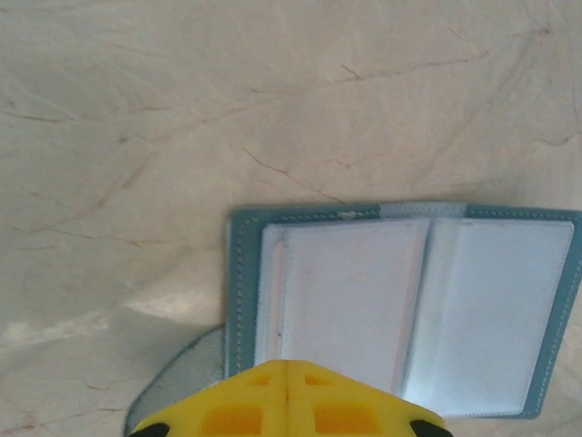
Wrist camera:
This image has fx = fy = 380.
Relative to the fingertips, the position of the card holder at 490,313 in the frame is higher.
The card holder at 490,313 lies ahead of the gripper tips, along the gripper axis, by 64 millimetres.
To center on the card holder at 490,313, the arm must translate right.
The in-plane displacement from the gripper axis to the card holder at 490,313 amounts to 88 millimetres to the right and 29 millimetres down.
